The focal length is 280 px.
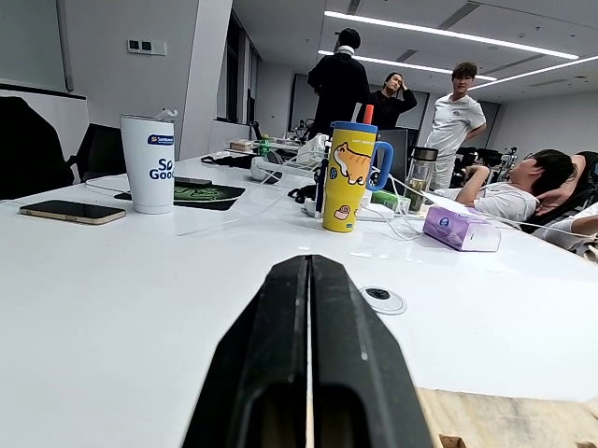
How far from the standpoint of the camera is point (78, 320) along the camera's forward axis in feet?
0.798

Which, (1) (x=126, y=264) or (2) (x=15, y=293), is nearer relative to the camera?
(2) (x=15, y=293)

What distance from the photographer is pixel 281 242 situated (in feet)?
1.585

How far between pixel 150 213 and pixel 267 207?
261 millimetres

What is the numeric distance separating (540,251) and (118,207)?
2.910ft

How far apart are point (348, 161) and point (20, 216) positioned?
0.556 meters

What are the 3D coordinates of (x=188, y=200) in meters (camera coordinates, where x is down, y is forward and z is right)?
(-0.104, 0.664, -0.276)

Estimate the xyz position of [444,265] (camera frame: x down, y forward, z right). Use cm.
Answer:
(3.6, 47.6, 23.4)

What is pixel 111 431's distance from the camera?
162mm

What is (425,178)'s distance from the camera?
2.661 ft

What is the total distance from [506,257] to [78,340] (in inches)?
26.51

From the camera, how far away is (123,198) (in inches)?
23.72

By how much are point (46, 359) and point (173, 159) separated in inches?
16.82

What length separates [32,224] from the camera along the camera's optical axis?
42.1 cm

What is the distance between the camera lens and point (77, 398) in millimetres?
177

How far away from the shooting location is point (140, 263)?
350 mm

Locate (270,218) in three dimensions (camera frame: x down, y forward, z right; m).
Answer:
(-0.055, 0.615, -0.076)

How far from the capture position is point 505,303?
0.370 metres

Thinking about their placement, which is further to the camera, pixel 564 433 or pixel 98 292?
pixel 98 292

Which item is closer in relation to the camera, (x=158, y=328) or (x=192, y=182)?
(x=158, y=328)

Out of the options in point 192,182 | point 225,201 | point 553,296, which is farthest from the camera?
point 192,182

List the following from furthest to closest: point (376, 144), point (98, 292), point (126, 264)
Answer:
point (376, 144)
point (126, 264)
point (98, 292)

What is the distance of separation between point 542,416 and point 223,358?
0.223 m
